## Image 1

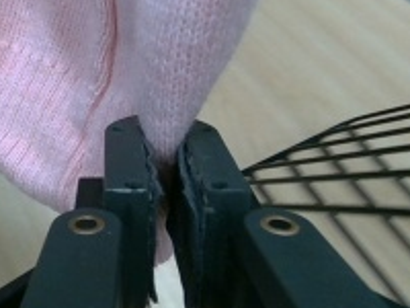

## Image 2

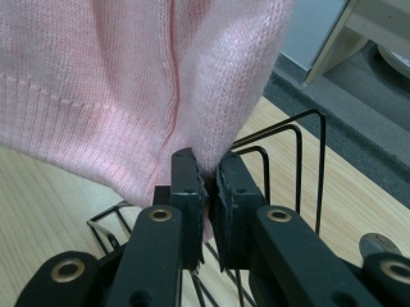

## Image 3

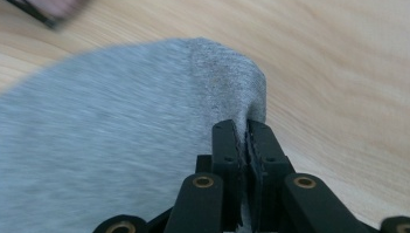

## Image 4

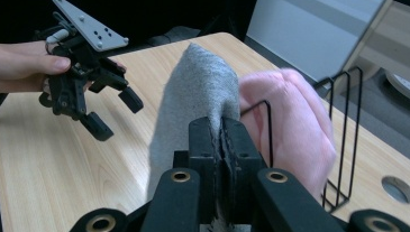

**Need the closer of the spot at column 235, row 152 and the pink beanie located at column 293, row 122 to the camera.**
The spot at column 235, row 152

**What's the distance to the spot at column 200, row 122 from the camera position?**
10.7 centimeters

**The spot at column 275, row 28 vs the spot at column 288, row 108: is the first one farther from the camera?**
Yep

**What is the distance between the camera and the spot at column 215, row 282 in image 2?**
28.5 centimeters

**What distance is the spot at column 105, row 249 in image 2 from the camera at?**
28.2 centimeters

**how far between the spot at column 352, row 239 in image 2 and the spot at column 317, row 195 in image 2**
6.3 centimeters

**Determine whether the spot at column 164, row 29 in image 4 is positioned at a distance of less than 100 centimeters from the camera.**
Nope

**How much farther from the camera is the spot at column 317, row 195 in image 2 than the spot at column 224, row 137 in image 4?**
27.1 centimeters

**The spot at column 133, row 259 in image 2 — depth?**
5.5 centimeters

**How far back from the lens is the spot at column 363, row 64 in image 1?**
41.4 centimeters

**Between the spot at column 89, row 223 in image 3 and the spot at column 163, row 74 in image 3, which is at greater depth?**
The spot at column 163, row 74 in image 3

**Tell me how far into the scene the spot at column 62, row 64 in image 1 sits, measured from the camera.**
14.3 centimeters

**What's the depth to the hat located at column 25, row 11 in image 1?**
13.8 centimeters

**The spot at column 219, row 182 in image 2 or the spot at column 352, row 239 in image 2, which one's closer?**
The spot at column 219, row 182 in image 2

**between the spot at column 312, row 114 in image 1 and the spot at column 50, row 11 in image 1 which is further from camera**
The spot at column 312, row 114 in image 1

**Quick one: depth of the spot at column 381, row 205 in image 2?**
37.5 centimeters

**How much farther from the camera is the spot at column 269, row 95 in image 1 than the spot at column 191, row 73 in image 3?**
23.2 centimeters

